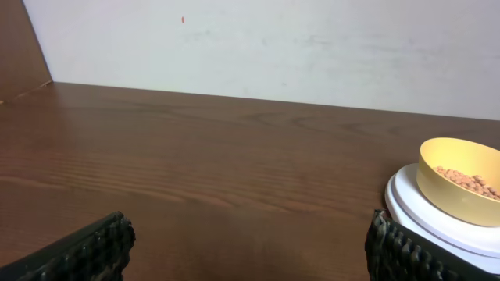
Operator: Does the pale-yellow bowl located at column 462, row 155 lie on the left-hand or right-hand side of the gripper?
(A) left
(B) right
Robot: (B) right
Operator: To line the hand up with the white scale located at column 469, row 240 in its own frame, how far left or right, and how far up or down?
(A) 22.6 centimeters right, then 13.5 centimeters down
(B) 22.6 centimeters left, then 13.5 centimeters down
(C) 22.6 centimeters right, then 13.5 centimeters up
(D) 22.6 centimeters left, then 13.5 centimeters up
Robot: (A) 22.6 centimeters right, then 13.5 centimeters down
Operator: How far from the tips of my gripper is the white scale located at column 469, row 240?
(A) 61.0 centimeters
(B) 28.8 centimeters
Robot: (B) 28.8 centimeters
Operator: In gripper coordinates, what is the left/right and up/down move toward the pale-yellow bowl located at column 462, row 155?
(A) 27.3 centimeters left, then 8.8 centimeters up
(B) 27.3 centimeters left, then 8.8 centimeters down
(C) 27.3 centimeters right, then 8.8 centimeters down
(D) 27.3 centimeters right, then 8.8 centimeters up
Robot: (C) 27.3 centimeters right, then 8.8 centimeters down
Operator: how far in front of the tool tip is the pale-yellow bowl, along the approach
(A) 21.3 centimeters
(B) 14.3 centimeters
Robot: (A) 21.3 centimeters
